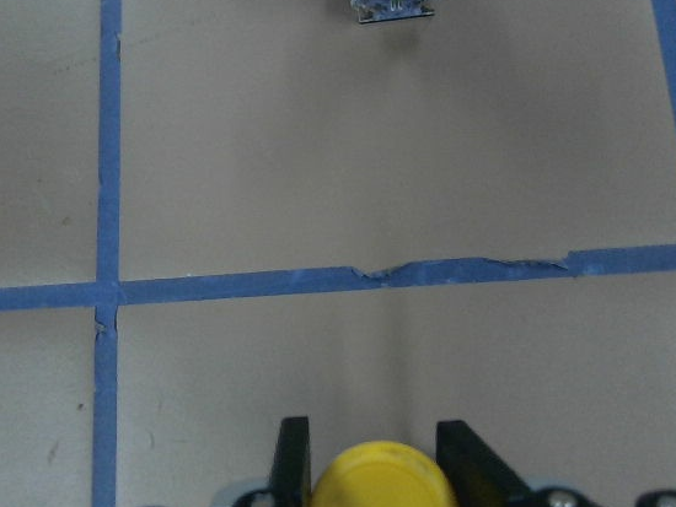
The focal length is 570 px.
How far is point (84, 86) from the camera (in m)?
0.256
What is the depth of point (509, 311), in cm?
21.5
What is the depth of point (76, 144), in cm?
25.2
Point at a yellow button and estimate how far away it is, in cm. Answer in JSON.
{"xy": [382, 491], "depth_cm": 13.7}
